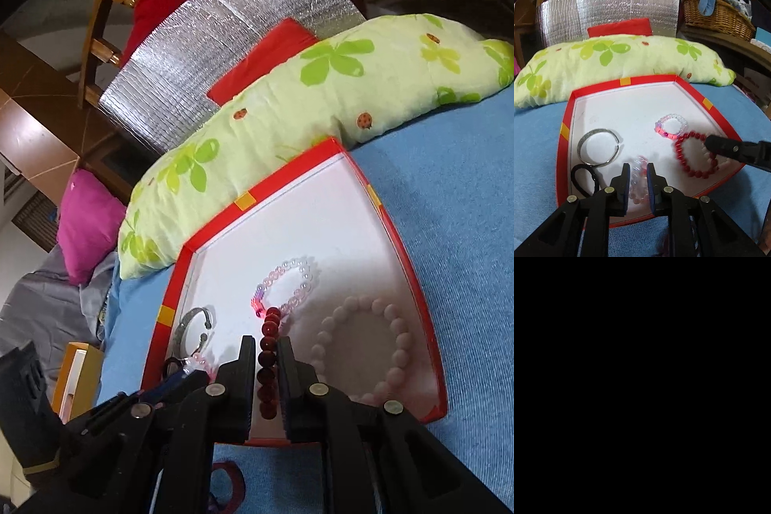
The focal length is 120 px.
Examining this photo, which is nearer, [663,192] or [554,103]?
[663,192]

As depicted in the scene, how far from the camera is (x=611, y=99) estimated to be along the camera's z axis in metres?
0.246

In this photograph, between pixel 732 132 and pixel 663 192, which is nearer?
pixel 663 192

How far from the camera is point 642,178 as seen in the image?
13.6 cm

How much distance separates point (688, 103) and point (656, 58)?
13.3 centimetres

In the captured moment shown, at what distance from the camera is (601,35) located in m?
0.570

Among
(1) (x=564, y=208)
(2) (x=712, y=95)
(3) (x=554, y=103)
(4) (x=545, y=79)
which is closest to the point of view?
(1) (x=564, y=208)

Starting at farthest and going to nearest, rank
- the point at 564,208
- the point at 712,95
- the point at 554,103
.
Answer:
1. the point at 712,95
2. the point at 554,103
3. the point at 564,208

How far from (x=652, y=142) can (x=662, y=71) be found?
200mm

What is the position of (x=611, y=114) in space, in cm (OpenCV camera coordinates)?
(-5.7, -2.6, 21.5)

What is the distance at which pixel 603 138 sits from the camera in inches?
6.93

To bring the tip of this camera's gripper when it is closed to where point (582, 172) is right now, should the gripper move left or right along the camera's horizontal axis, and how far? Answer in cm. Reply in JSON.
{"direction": "left", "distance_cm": 7.1}

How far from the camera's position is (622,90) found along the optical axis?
27.2 cm

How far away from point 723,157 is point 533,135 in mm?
363

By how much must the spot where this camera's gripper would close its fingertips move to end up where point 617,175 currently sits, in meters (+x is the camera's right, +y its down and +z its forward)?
(-0.025, 0.014, 0.012)

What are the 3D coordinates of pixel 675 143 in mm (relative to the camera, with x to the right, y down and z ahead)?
(49, 21, 174)

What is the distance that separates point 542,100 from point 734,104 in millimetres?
552

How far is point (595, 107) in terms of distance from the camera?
22.9cm

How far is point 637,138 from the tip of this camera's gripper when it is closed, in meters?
0.058

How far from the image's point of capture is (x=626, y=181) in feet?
0.290

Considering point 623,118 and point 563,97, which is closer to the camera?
point 623,118

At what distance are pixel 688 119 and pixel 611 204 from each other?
7.55 inches

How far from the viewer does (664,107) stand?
23.3cm

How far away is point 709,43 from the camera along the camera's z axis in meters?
0.719

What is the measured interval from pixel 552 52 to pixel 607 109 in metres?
0.266

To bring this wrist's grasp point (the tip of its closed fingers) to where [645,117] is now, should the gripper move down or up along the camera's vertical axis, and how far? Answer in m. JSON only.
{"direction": "up", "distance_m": 0.062}

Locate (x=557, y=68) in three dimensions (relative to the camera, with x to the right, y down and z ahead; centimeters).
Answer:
(-19.5, -14.7, 20.8)
